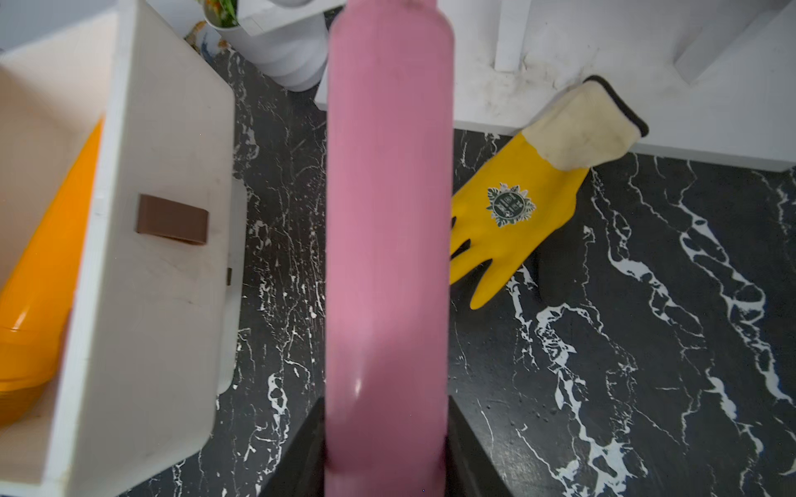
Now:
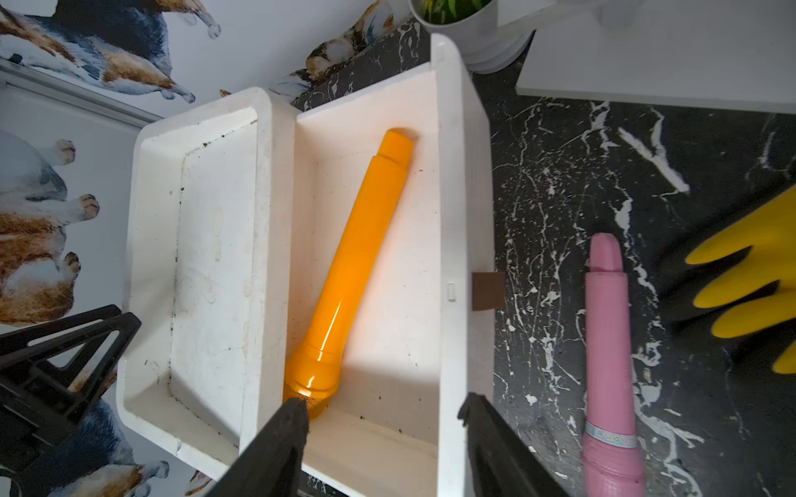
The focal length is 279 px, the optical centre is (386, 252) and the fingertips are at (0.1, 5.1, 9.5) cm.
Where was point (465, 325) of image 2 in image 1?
[107, 236]
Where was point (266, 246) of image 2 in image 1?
out of view
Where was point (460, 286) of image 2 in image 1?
[106, 198]
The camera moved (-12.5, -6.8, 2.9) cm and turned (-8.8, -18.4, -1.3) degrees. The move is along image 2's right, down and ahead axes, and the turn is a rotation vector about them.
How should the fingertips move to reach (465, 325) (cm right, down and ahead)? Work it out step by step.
In image 1: (107, 236)
Lens distortion: small
Without the rotation = (107, 236) rotated by (8.8, 18.4, 1.3) degrees = (244, 196)
Parallax in x = 244 - 465 = -221 px
Pixels from centre = 244 - 386 = -142 px
Depth = (focal length * move right - pixels from centre * move ahead) / parallax = (279 * (-12.5) - (-142) * 2.9) / (-221) = (-3487.5 - (-411.8)) / (-221) = -3075.7 / (-221) = 13.9 cm
Right of the camera ~ 3.9 cm
Down from the camera ~ 3.4 cm
From the fingertips = (right, down, depth) - fingertips = (3.9, 3.4, 13.9) - (0.1, 5.1, 9.5) = (3.8, -1.7, 4.4) cm
Would the fingertips close on that exact spot? no
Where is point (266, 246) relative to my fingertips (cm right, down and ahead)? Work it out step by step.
In image 1: out of view, so can't triangulate
Depth ~ 18.9 cm
Right of the camera = (x - centre x) * depth / focal length = (266 - 386) * 18.9 / 279 = -8.1 cm
Down from the camera = (y - centre y) * depth / focal length = (246 - 252) * 18.9 / 279 = -0.4 cm
From the fingertips = (right, down, depth) - fingertips = (-8.1, -0.4, 18.9) - (0.1, 5.1, 9.5) = (-8.2, -5.5, 9.4) cm
Would the fingertips close on that exact spot? no
